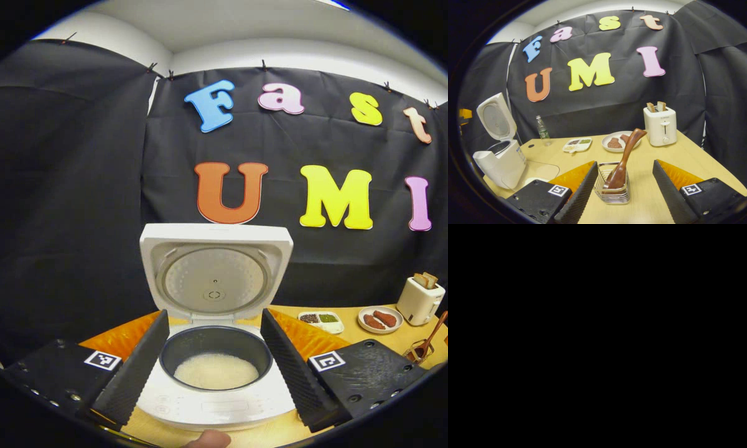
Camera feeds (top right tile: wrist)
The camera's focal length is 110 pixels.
1. As seen in the photo, which lies farther from the camera: the divided snack dish at (577, 144) or the white toaster at (661, 125)?
divided snack dish
2. As seen in the photo, which lies farther from the camera: the wooden spoon at (626, 155) or the surface at (610, 80)?
surface at (610, 80)
3. As seen in the photo, which lies farther from the camera: the surface at (551, 159) or the surface at (624, 77)?
surface at (624, 77)
4. As seen in the photo, which lies farther from the camera: the surface at (562, 171) or the surface at (622, 78)?
surface at (622, 78)
5. As seen in the photo, which lies farther from the camera: the surface at (685, 153) or the surface at (675, 115)?
surface at (675, 115)
6. How far off is the divided snack dish at (577, 144) from the wooden spoon at (626, 155)? In cm, please. Leave out the unit.
43.8
